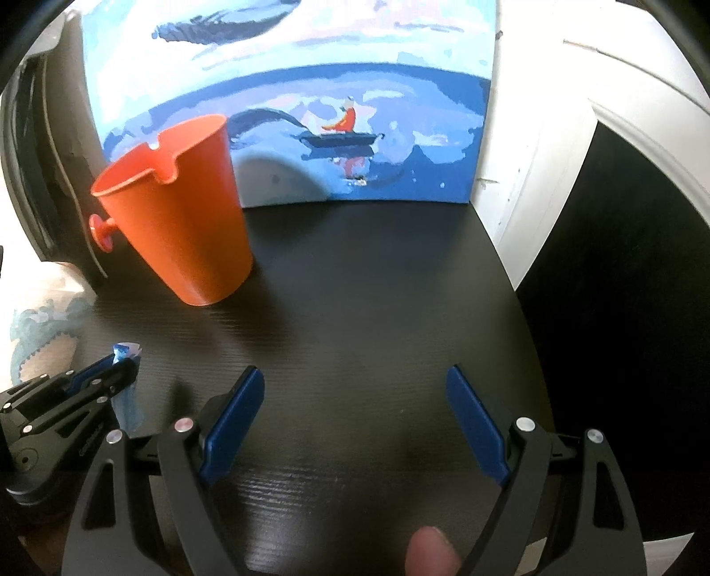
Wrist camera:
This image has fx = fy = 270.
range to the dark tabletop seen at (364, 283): 247 millimetres
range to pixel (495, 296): 237 millimetres
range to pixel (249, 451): 161 millimetres
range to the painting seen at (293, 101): 221 millimetres
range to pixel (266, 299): 237 millimetres
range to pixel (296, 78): 201 millimetres
